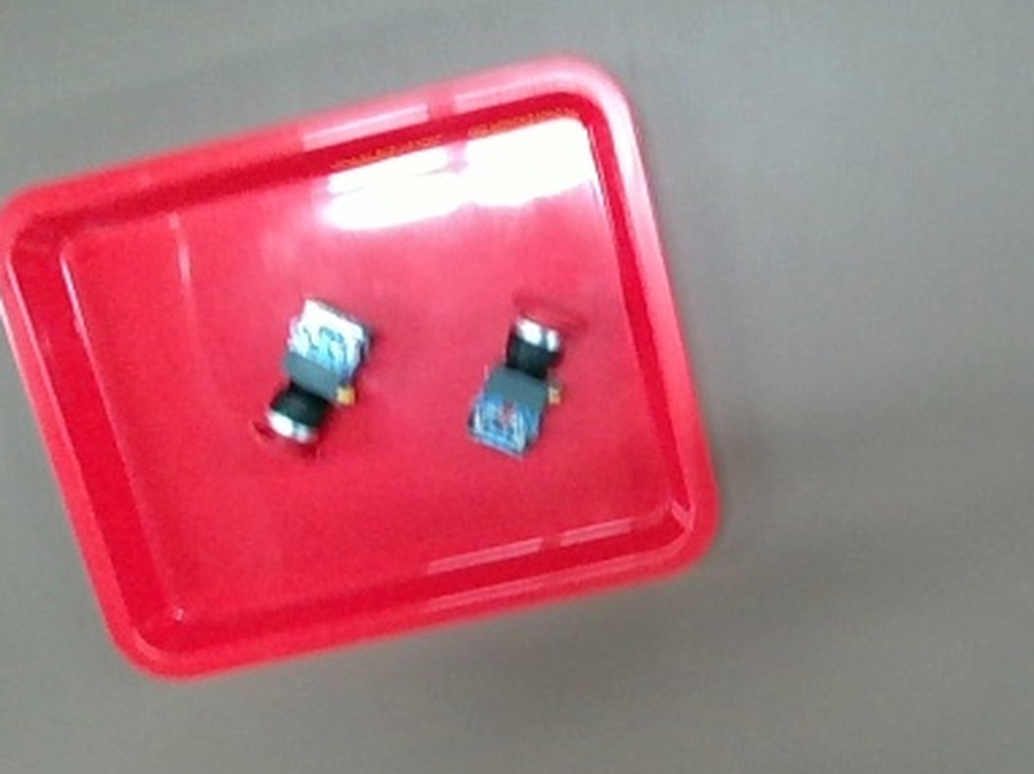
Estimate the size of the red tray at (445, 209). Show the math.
Real size: about 33.4 cm
Edge pixels: (48, 454), (673, 298)
Size in pixels = sqrt((673 - 48)^2 + (454 - 298)^2) = 644 px
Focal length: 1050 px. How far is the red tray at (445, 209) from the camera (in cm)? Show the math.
Depth = focal length * real size / size in pixels = 1050 * 33.4 / 644 = 54.5 cm
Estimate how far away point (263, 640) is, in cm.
56.8
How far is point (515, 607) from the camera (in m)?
0.553
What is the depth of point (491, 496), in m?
0.569
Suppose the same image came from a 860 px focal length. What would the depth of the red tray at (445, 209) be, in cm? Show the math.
Depth = focal length * real size / size in pixels = 860 * 33.4 / 644 = 44.6 cm
